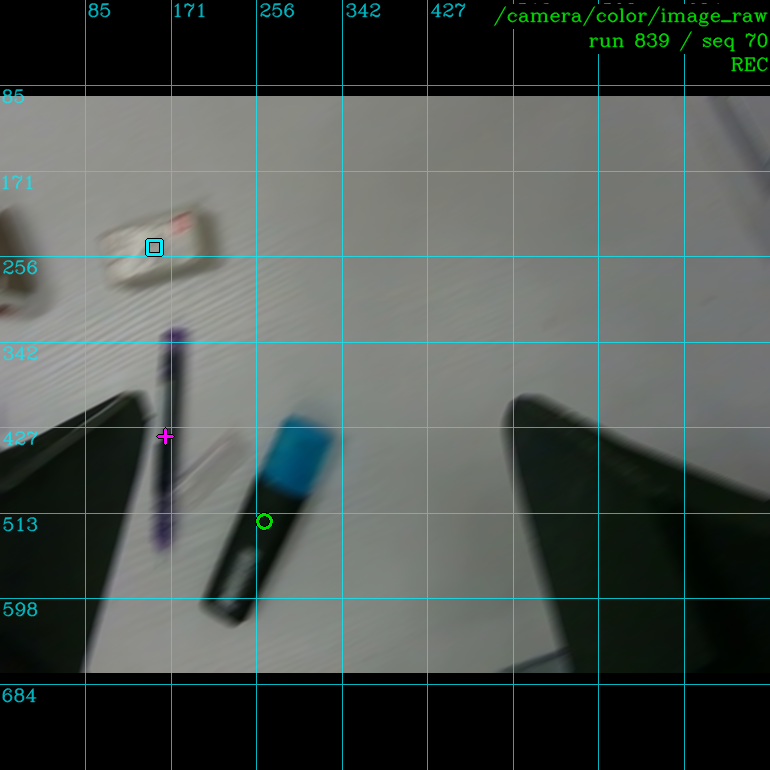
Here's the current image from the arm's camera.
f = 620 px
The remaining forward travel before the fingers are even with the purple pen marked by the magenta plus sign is 8.2 centimeters.
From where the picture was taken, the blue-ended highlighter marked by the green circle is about 29.7 centimeters away.
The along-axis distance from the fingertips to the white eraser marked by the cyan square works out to 15.7 centimeters.
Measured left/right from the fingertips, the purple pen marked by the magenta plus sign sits 8.2 centimeters left.
